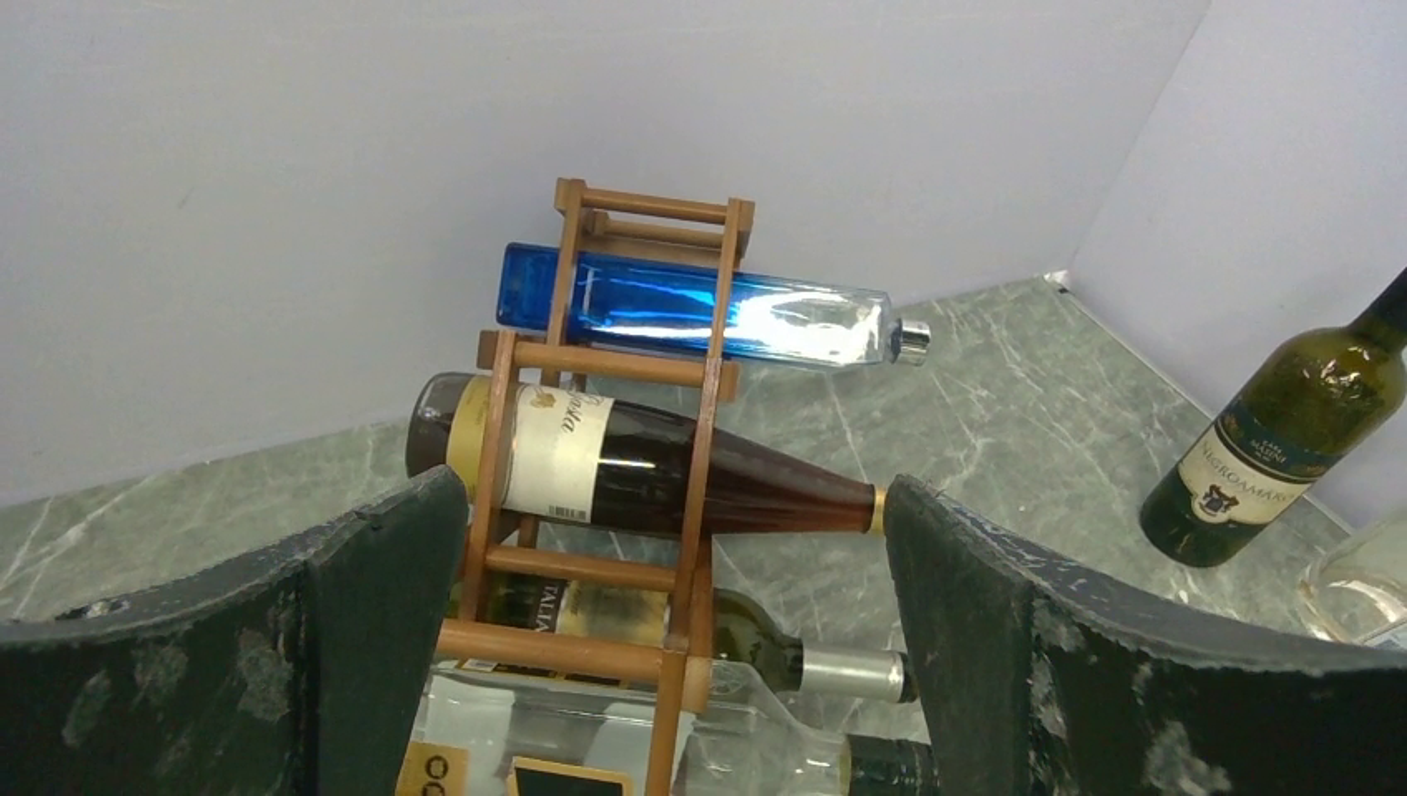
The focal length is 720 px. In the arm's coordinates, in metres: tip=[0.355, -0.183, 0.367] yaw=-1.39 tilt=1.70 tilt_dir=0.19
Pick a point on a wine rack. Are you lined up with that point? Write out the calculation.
Wine rack: at (671, 664)
Where the gripper would land if lowered straight down: (648, 756)
Error right in the image: about 0.006 m
Error up in the image: about 0.022 m
Image right, in the arm's axes = (cos(yaw), sin(yaw)) = (cos(-1.39), sin(-1.39)) = (0.180, -0.984)
Image up, in the arm's axes = (-sin(yaw), cos(yaw)) = (0.984, 0.180)
Move = error right * image right + error up * image up = 0.006 * (0.180, -0.984) + 0.022 * (0.984, 0.180) = (0.023, -0.002) m
Goal = tip + move = (0.355, -0.183) + (0.023, -0.002) = (0.378, -0.185) m
Length of the move = sqrt(0.023^2 + (-0.002)^2) = 0.023 m
Lined up (within 0.02 m)? 0.023 >= 0.02, so no
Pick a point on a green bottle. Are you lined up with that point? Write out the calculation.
Green bottle: at (540, 604)
Where the gripper would land if lowered straight down: (648, 756)
Error right in the image: about -0.062 m
Error up in the image: about 0.109 m
Image right, in the arm's axes = (cos(yaw), sin(yaw)) = (cos(-1.39), sin(-1.39)) = (0.180, -0.984)
Image up, in the arm's axes = (-sin(yaw), cos(yaw)) = (0.984, 0.180)
Move = error right * image right + error up * image up = -0.062 * (0.180, -0.984) + 0.109 * (0.984, 0.180) = (0.096, 0.081) m
Goal = tip + move = (0.355, -0.183) + (0.096, 0.081) = (0.451, -0.102) m
Length of the move = sqrt(0.096^2 + 0.081^2) = 0.126 m
Lined up (within 0.02 m)? 0.126 >= 0.02, so no
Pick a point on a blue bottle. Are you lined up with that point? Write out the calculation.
Blue bottle: at (823, 327)
Where the gripper would land if lowered straight down: (648, 756)
Error right in the image: about 0.106 m
Error up in the image: about 0.311 m
Image right, in the arm's axes = (cos(yaw), sin(yaw)) = (cos(-1.39), sin(-1.39)) = (0.180, -0.984)
Image up, in the arm's axes = (-sin(yaw), cos(yaw)) = (0.984, 0.180)
Move = error right * image right + error up * image up = 0.106 * (0.180, -0.984) + 0.311 * (0.984, 0.180) = (0.325, -0.048) m
Goal = tip + move = (0.355, -0.183) + (0.325, -0.048) = (0.680, -0.231) m
Length of the move = sqrt(0.325^2 + (-0.048)^2) = 0.329 m
Lined up (within 0.02 m)? 0.329 >= 0.02, so no
